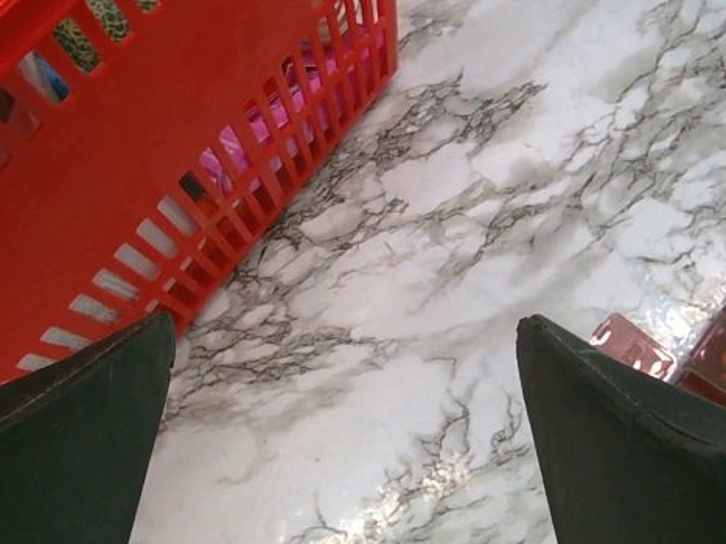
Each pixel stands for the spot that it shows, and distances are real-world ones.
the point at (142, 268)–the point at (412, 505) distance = 7.2 in.
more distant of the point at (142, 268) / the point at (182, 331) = The point at (182, 331).
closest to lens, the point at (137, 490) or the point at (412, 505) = The point at (137, 490).
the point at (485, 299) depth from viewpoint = 13.7 in.
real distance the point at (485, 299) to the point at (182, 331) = 7.1 in.
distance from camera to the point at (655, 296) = 12.9 in.
